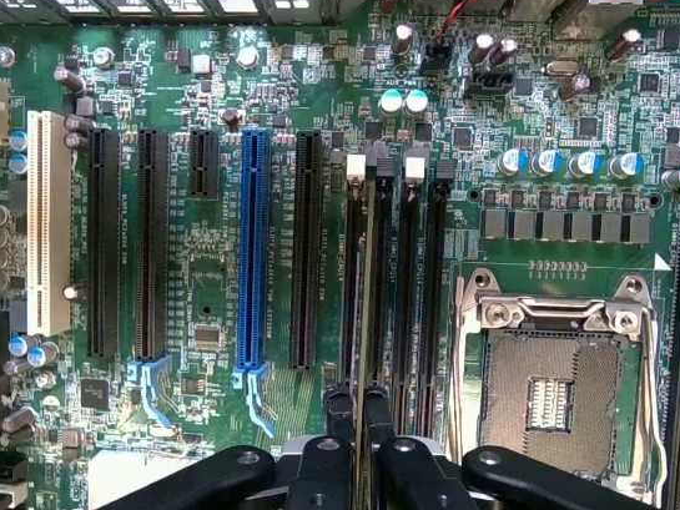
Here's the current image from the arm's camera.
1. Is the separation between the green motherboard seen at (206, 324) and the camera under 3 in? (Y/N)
N
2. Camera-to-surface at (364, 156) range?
6.8 in
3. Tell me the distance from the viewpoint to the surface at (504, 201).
7.5 in
